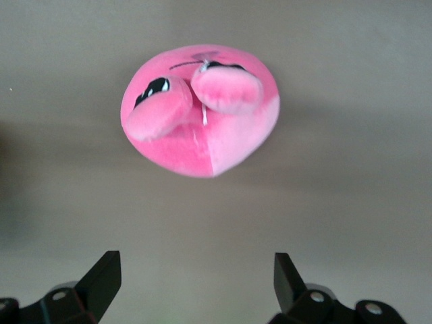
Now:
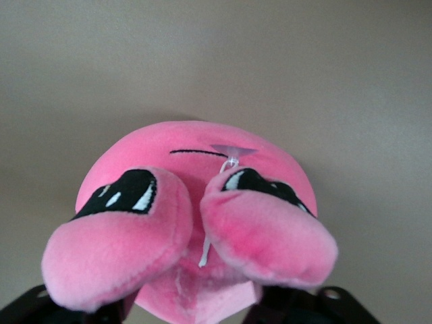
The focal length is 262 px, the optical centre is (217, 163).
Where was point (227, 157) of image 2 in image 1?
[203, 61]
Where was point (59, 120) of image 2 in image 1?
[86, 76]
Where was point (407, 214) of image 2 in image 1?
[357, 79]
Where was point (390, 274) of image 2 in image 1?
[355, 129]
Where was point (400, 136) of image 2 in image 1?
[337, 17]
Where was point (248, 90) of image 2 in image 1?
[213, 14]
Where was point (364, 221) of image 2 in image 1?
[325, 92]
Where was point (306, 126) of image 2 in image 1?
[263, 30]
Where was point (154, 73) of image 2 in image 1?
[142, 20]
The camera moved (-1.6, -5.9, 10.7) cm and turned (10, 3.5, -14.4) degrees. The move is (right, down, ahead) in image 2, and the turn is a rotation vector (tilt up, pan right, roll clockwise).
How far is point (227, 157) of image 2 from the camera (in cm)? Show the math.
Match in image 1: (203, 61)
Lens distortion: small
With the camera's turn undone = (203, 61) rotated by (-10, -3.5, 14.4) degrees = (207, 108)
Disparity in y = 108 - 157 = -49 px
Pixels from centre = 108 - 163 = -55 px
Depth = (focal length × move down - pixels from centre × move ahead) / disparity = (262 × (-5.9) - (-55) × 10.7) / (-49) = (-1545.8 - (-588.5)) / (-49) = -957.3 / (-49) = 19.5 cm
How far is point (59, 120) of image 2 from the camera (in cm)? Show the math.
Match in image 1: (86, 76)
Lens distortion: small
With the camera's turn undone = (86, 76) rotated by (-10, -3.5, 14.4) degrees = (93, 92)
Disparity in x = 93 - 59 = 34 px
Pixels from centre = 93 - 217 = -124 px
Depth = (focal length × move right - pixels from centre × move ahead) / disparity = (262 × (-1.6) - (-124) × 10.7) / 34 = (-419.2 - (-1326.8)) / 34 = 907.6 / 34 = 26.7 cm
